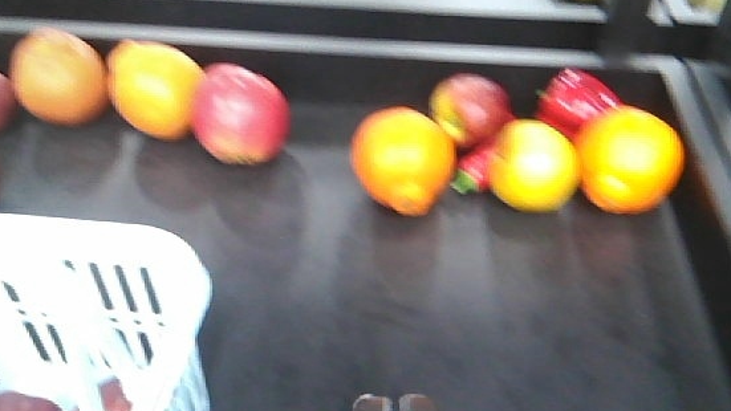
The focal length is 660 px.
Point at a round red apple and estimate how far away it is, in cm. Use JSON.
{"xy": [242, 113], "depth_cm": 64.5}
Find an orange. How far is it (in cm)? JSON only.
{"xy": [401, 155], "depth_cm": 60.1}
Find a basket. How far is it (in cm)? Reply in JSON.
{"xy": [47, 248], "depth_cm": 41.8}
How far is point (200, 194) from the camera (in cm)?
67.1
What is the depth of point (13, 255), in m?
0.424
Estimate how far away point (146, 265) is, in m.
0.408
